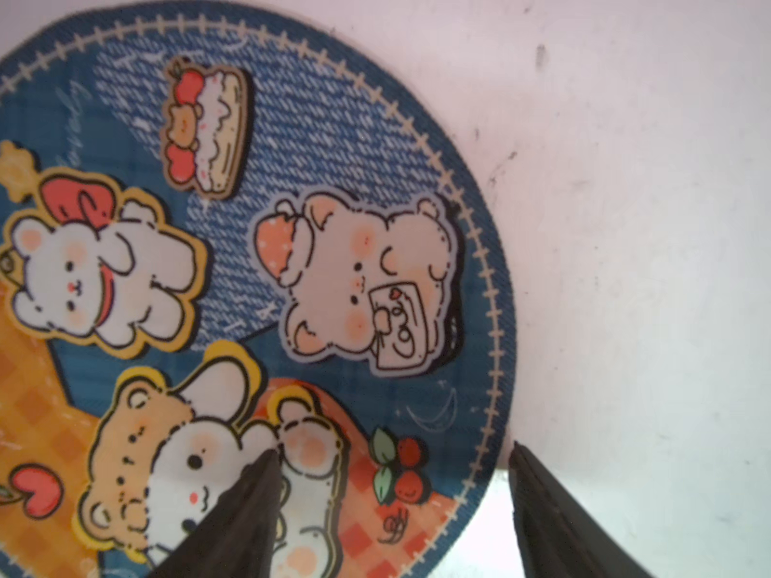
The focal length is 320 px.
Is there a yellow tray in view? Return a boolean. False
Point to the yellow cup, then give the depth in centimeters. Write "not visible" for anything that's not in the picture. not visible
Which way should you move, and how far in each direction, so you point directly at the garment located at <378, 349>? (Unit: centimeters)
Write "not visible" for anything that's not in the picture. not visible
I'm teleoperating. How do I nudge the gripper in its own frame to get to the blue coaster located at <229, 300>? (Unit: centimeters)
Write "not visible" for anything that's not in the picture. Left 4.7cm, up 4.2cm, forward 2.0cm.
